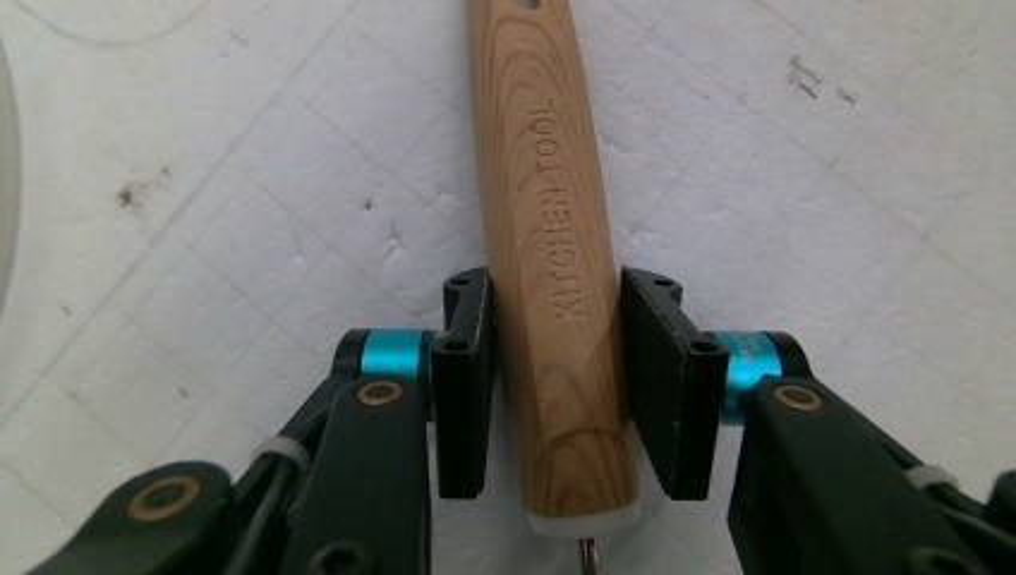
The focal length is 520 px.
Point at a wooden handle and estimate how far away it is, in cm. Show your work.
Location: (545, 209)
Opposite edges: (488, 263), (610, 247)
Apparent size = √((610 - 488)² + (263 - 247)²) = 123 px
Physical size ≈ 2.0 cm
Depth = focal length × physical size / apparent size = 520 × 2.0 / 123 = 8.5 cm
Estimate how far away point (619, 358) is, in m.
0.08
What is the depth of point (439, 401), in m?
0.07
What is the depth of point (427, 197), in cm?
10.9
